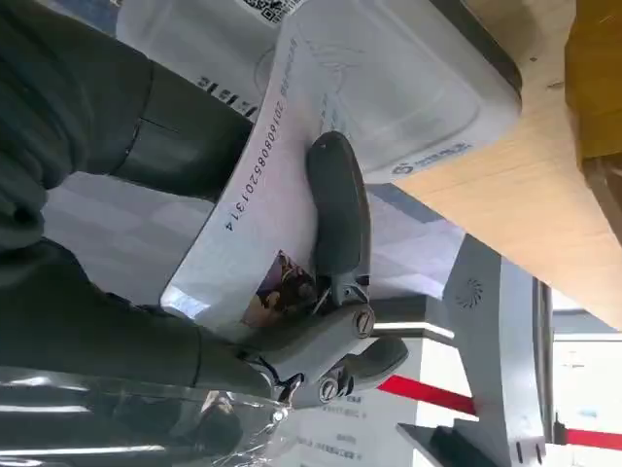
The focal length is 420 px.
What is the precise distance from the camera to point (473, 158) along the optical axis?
0.697ft

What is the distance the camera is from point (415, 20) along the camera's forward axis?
11.5cm

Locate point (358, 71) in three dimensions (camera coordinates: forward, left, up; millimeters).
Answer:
(131, -15, 51)

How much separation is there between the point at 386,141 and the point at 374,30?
4.7 centimetres

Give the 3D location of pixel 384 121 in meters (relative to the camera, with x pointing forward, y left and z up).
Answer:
(0.147, -0.026, 0.040)

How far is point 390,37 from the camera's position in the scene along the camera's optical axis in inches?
4.64

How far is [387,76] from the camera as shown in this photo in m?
0.130

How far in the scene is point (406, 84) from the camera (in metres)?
0.131

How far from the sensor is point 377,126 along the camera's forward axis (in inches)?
5.94

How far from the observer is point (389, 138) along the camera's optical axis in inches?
6.14

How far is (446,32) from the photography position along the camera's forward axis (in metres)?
0.119
